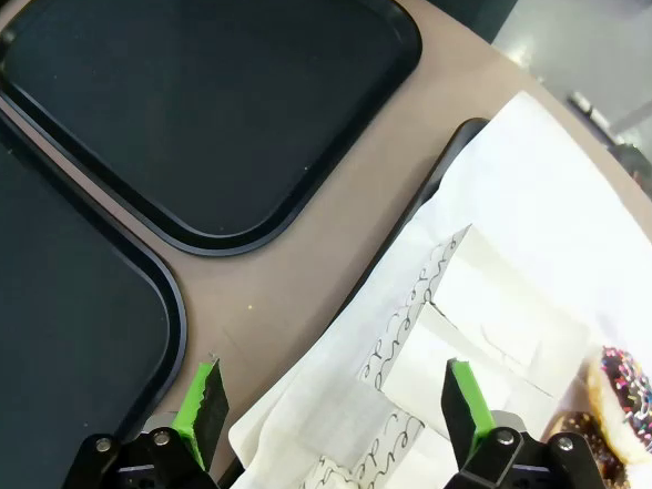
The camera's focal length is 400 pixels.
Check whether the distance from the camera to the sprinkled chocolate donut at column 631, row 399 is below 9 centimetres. no
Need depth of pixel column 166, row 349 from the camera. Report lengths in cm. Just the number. 22.9
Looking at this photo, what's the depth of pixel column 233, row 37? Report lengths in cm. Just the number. 27.8
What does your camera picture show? It shows a table with black trays, white paper, an open white box and some topped donuts, seen from above my gripper.
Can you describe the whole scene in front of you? I'm looking down at a brownish table holding black trays with rounded corners, one of them mostly covered with white paper. On the paper is an open white box with dark squiggly lines on its edges, and beside it are donuts, one with colorful sprinkles on dark icing. My two gripper fingers, with green and black tips, show at the bottom of the view.
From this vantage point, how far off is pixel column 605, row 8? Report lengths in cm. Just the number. 159.3
